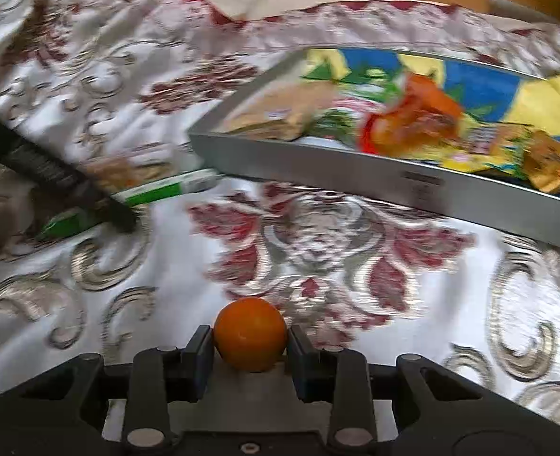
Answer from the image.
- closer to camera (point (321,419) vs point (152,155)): point (321,419)
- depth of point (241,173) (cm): 27.1
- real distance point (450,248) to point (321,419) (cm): 11.5
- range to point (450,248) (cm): 18.4
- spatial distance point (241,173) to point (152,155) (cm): 7.2
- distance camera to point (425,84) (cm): 23.5
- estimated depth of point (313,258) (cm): 19.7
